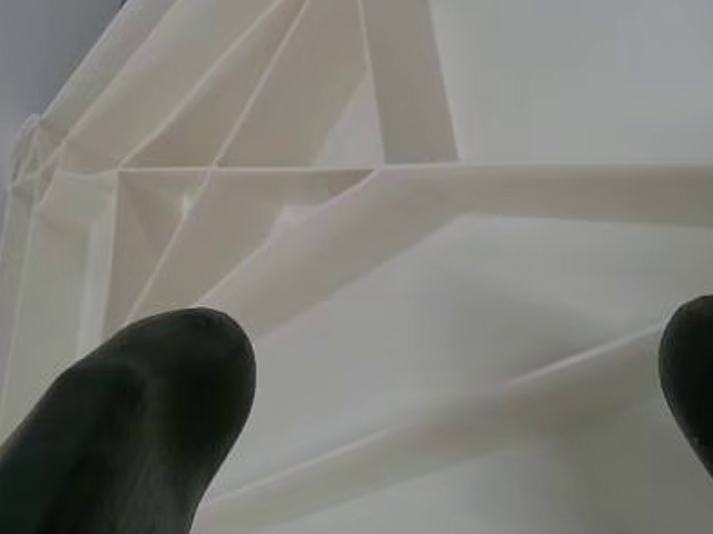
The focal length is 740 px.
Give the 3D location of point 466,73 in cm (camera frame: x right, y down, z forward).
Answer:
(2.8, -4.9, 18.8)

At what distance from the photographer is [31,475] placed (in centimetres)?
6.2

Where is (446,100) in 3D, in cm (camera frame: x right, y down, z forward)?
(2.3, -4.2, 18.7)

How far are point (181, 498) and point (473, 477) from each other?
0.069 metres

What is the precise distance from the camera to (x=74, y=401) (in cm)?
7.0

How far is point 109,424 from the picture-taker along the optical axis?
2.66 inches

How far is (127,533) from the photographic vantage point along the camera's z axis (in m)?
0.068

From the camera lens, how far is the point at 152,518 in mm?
75

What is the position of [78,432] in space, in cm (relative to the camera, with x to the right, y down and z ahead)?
(-2.4, 1.5, 6.6)

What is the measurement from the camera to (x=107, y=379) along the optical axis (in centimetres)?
7.3

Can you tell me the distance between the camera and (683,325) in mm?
92

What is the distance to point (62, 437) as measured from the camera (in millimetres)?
66

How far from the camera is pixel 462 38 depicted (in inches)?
7.65
